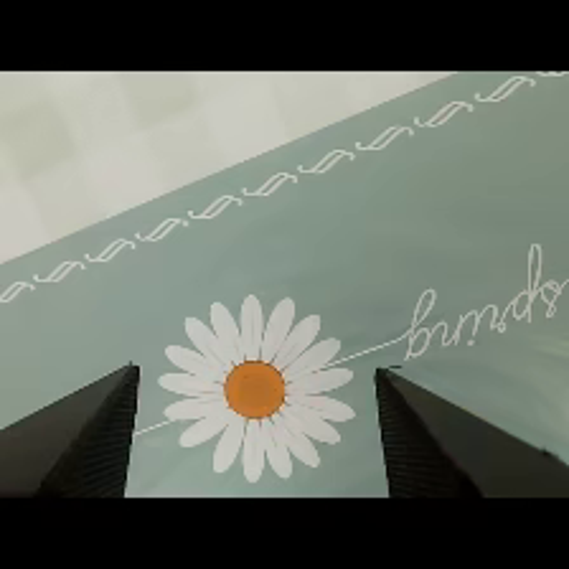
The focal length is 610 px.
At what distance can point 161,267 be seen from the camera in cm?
36.9

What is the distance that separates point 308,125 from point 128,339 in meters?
0.168

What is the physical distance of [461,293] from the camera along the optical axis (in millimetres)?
361

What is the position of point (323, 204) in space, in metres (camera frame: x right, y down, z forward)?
(0.035, -0.053, 0.356)

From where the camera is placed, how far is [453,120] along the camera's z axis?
34.4 cm

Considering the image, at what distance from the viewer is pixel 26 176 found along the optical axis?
0.364 m

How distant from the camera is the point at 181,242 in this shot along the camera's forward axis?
1.198 feet

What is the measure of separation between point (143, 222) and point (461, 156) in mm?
188

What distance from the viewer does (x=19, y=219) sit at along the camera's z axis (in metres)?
0.369

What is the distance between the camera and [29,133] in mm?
359

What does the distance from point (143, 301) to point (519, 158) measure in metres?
0.234

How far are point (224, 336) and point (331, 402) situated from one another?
77 mm

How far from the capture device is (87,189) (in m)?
0.363

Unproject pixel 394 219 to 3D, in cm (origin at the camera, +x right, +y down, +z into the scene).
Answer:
(7.6, -4.4, 35.5)

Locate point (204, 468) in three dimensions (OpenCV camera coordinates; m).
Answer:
(-0.038, 0.111, 0.390)

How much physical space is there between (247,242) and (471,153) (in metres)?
0.138

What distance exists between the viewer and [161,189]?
36.0 centimetres

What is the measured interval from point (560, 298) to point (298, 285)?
0.154 metres
